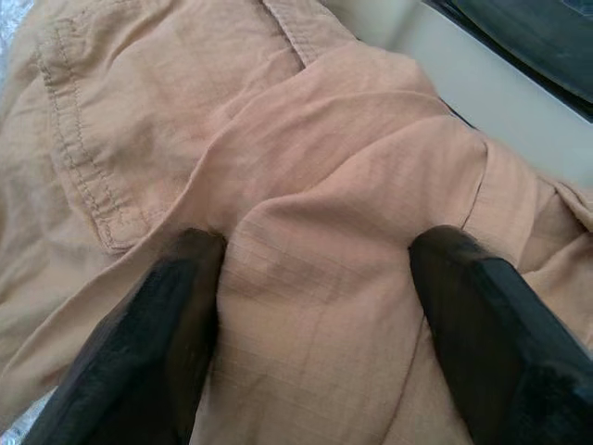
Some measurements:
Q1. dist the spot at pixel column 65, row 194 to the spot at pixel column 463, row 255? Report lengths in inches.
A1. 4.4in

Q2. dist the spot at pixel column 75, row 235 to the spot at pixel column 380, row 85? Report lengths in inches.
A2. 4.0in

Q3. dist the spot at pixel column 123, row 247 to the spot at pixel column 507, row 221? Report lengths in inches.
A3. 4.2in

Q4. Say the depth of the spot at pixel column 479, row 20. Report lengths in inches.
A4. 14.6in

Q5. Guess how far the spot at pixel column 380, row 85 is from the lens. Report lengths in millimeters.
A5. 119mm

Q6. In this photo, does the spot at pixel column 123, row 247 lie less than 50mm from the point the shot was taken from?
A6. No

